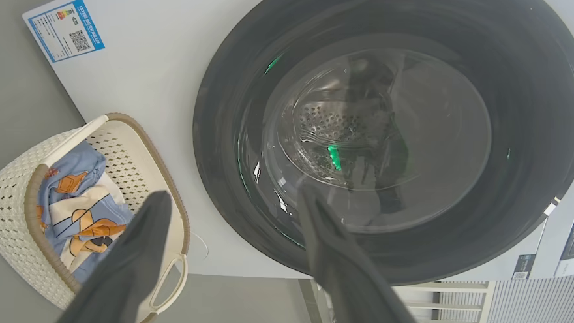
estimated depth of pixel (227, 288) (inches): 40.0
depth to pixel (167, 40) (inches): 14.9
distance pixel (444, 19) to pixel (15, 129) (inches): 20.9
distance camera to pixel (444, 19) (inches): 13.3
pixel (15, 129) distance to camera (inches): 15.0
distance camera to pixel (525, 205) (inches): 17.4
pixel (332, 17) ↔ pixel (525, 205) distance (inches): 13.3
camera depth of pixel (36, 316) (inches): 15.7
